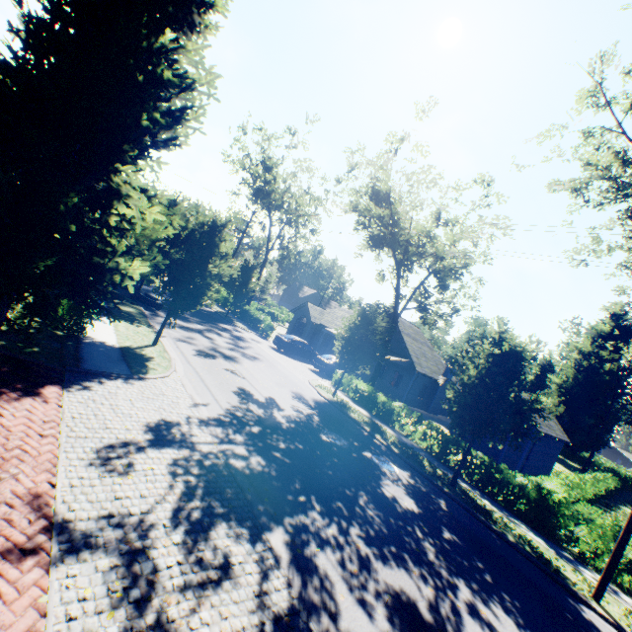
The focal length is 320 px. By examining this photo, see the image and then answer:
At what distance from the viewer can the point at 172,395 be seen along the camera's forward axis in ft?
31.9

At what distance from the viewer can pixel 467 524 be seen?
1048 cm

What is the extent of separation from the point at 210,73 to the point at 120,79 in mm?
3173

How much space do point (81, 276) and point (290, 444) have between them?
7.76 metres

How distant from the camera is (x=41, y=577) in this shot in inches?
147

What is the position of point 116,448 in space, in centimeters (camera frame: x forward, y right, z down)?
(634, -401, 266)

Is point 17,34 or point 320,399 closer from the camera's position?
point 17,34

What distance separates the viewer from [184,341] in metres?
16.6

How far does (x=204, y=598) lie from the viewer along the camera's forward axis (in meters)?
4.25

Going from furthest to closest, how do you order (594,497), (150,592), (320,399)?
(594,497) > (320,399) > (150,592)

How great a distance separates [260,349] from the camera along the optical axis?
78.9 ft

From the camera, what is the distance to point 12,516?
418cm

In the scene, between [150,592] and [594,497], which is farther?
[594,497]

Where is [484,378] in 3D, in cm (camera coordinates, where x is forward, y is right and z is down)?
(1237, 659, 245)

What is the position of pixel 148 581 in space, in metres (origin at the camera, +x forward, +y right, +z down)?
(4.18, -2.21, 3.50)

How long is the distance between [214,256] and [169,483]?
928 cm

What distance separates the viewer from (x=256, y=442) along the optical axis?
9266mm

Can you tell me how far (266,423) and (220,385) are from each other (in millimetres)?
2759

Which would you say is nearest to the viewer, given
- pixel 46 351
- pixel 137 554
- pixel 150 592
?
pixel 150 592

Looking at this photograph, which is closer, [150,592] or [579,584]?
[150,592]

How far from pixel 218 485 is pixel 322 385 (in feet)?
47.9

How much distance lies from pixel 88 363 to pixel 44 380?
1.72 m

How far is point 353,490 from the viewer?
30.1 ft
